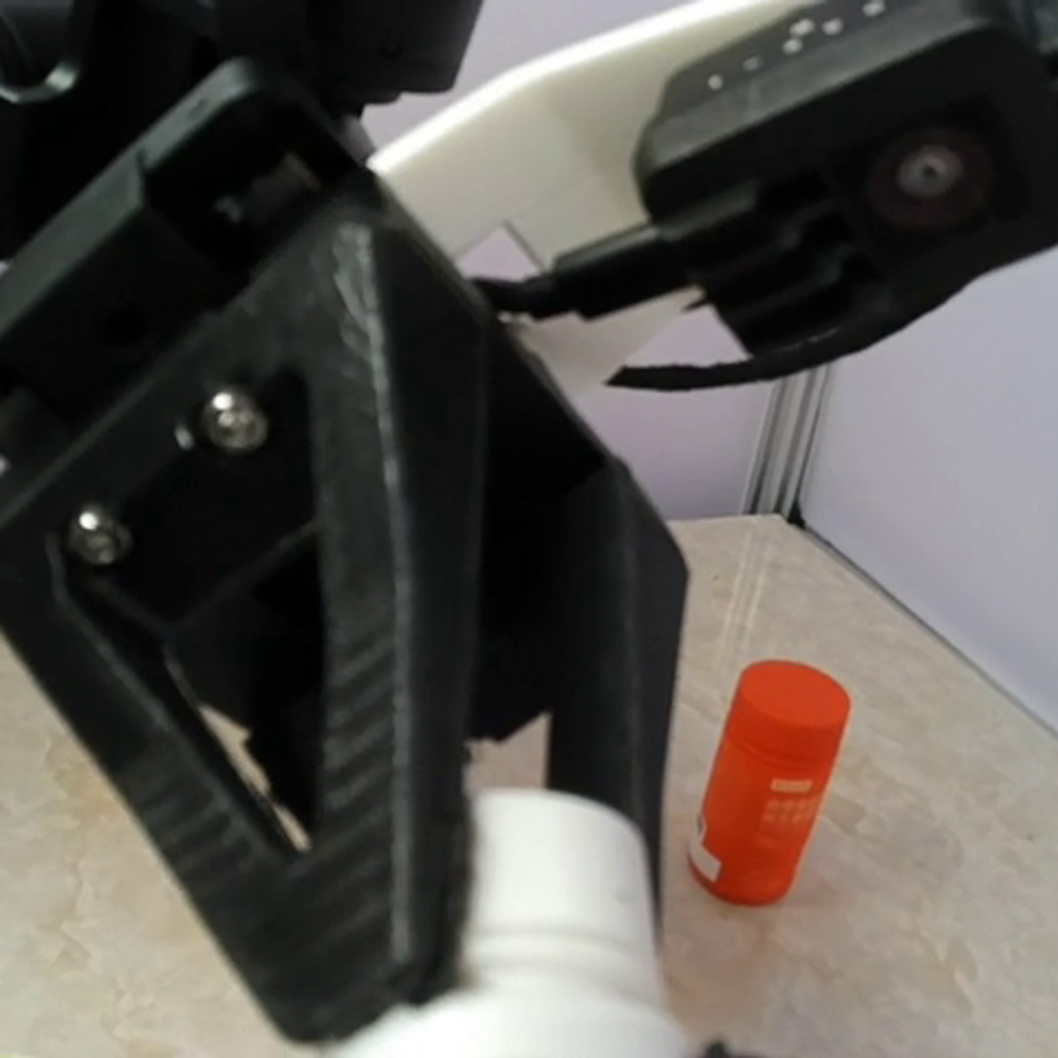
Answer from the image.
Carrying the white cylinder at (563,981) to the orange-red bottle means a horizontal move to the right in the frame.
toward the white cylinder, the camera-relative depth direction for the orange-red bottle: closer
